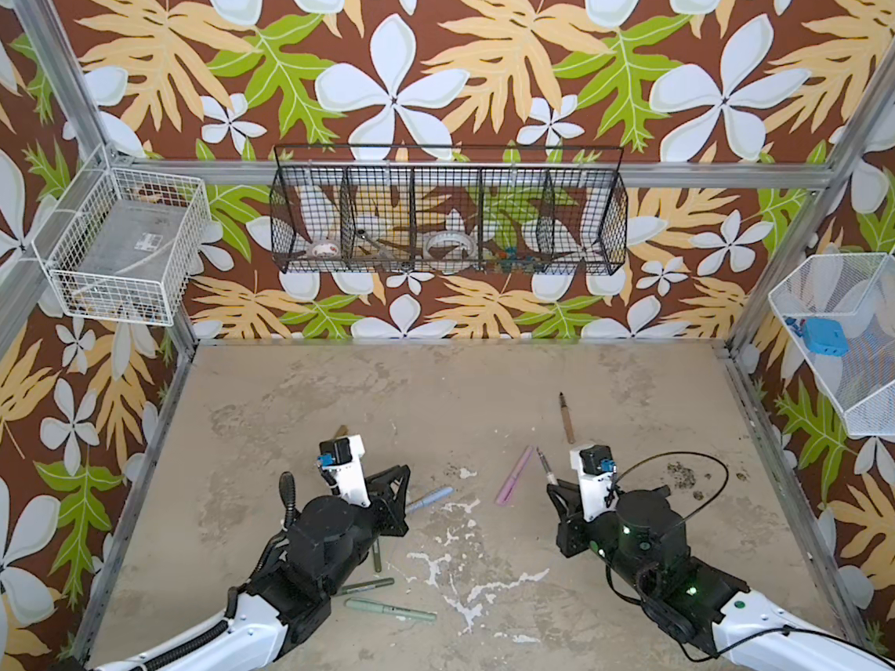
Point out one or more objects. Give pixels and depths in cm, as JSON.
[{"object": "brown pen", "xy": [567, 422], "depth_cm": 109.6}, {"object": "white wire basket", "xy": [126, 245], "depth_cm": 87.7}, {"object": "black wire basket", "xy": [415, 208], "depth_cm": 98.4}, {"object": "blue object in basket", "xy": [822, 335], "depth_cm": 87.5}]
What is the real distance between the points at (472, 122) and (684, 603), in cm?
73.7
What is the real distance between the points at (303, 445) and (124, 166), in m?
0.545
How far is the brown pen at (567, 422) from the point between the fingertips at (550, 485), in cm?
29.8
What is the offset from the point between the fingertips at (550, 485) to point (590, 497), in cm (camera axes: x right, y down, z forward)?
2.8, -0.1, -10.7
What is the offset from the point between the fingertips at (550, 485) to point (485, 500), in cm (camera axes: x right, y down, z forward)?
-7.8, 5.0, 16.5
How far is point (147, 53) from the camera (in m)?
0.817
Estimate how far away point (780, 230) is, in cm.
105.2
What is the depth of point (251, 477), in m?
1.029
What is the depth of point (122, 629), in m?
0.866
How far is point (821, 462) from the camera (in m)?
1.001
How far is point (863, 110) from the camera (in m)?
0.867
